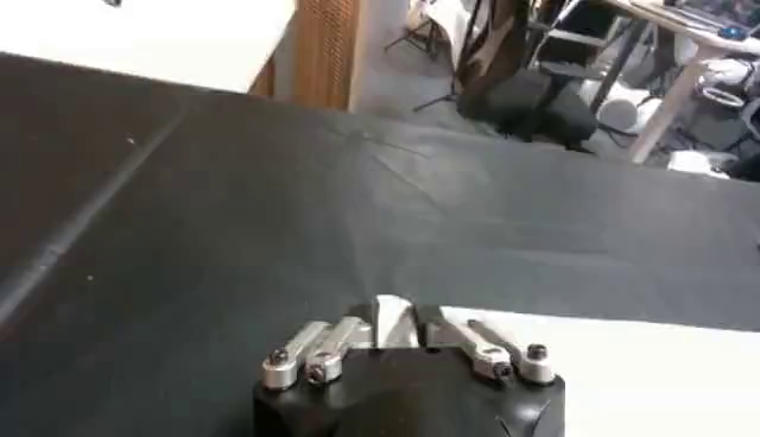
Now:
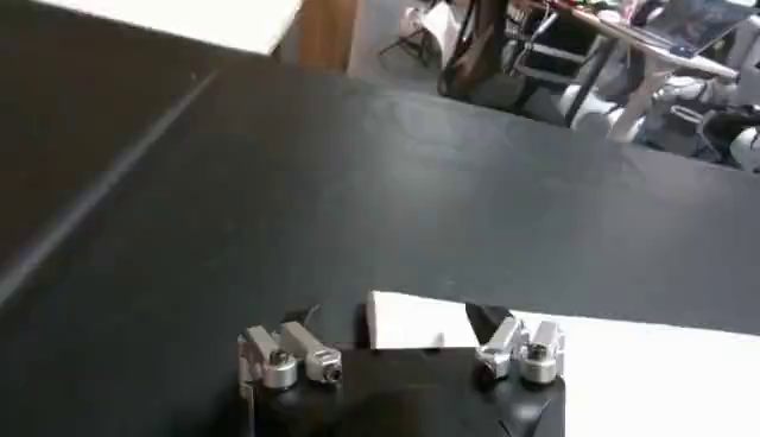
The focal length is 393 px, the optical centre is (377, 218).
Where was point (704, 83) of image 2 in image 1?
[751, 66]
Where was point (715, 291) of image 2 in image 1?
out of view
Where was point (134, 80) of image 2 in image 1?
[37, 151]
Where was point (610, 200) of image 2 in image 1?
[742, 290]
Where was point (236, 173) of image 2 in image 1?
[168, 325]
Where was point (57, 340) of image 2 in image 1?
out of view
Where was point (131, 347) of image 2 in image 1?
out of view
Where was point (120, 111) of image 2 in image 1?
out of view
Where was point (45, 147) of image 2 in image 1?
out of view
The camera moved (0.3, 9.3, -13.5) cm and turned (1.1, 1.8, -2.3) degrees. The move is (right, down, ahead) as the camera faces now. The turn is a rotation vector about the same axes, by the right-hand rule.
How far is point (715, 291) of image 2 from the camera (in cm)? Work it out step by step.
In image 1: out of view, so can't triangulate
Depth ≈ 35.3 cm
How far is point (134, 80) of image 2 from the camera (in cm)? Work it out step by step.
In image 1: (37, 151)
Lens distortion: small
Corrected for the turn = (37, 151) rotated by (-1.1, -1.8, 2.3) degrees = (19, 143)
Parallax in x = 19 − 134 = -115 px
Pixels from centre = 19 − 377 = -358 px
Depth = (focal length × move right − pixels from centre × move ahead) / parallax = (393 × 0.3 − (-358) × (-13.5)) / (-115) = (117.9 − 4833) / (-115) = -4715.1 / (-115) = 41.0 cm
